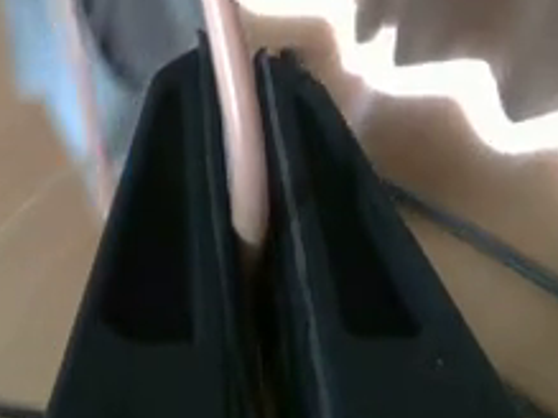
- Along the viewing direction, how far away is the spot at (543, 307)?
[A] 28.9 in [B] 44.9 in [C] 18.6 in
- B
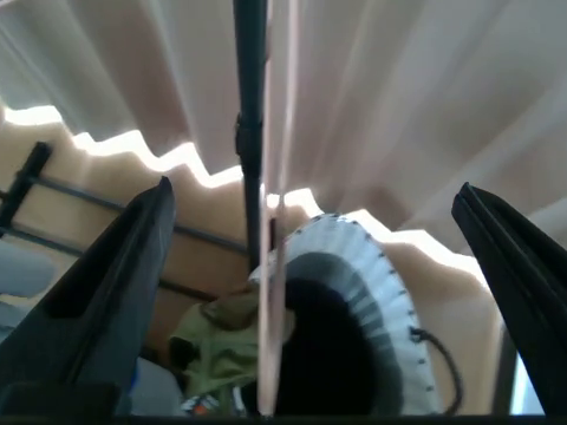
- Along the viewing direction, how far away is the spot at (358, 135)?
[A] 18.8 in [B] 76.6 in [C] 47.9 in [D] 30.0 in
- D
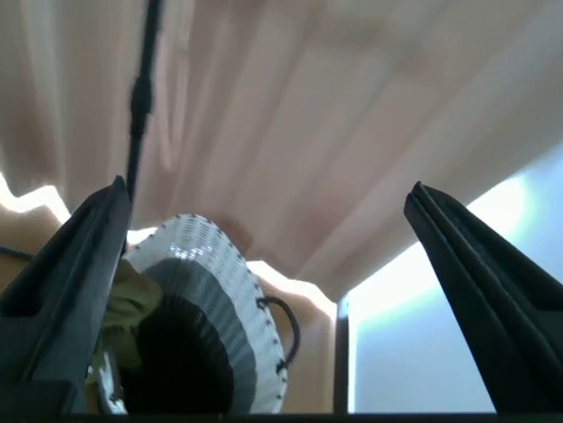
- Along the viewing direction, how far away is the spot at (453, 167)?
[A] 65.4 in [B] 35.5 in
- B
